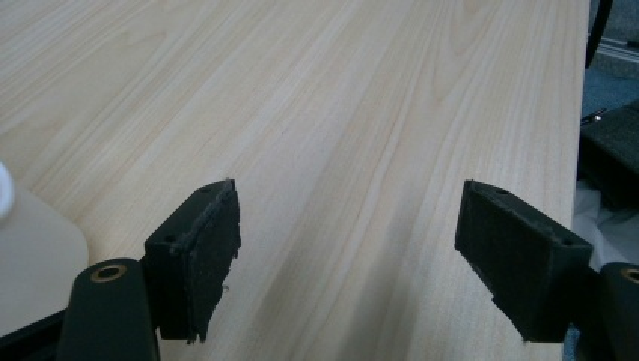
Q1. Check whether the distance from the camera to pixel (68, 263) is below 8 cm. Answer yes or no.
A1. no

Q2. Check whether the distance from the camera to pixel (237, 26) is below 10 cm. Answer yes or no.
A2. no

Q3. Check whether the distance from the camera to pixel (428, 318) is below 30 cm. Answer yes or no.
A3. yes

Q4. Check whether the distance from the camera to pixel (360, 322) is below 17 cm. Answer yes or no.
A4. yes

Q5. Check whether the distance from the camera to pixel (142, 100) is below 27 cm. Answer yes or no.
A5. yes

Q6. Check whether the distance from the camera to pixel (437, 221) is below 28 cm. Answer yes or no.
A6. yes

